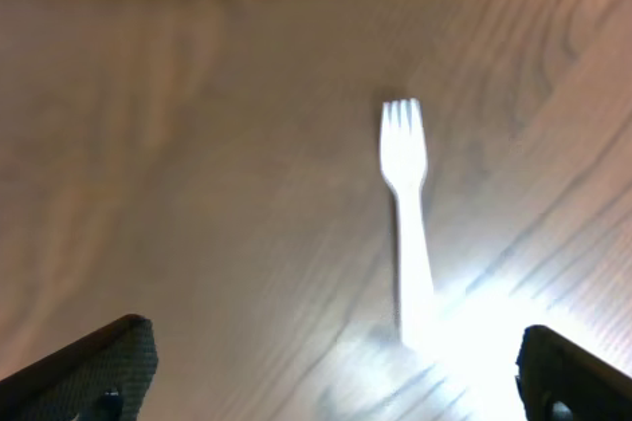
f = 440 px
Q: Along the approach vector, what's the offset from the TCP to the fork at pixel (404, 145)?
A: 7.3 in.
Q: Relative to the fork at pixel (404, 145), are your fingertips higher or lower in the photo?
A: The fingertips are lower in the photo.
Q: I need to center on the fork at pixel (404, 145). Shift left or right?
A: From what I can see, right.
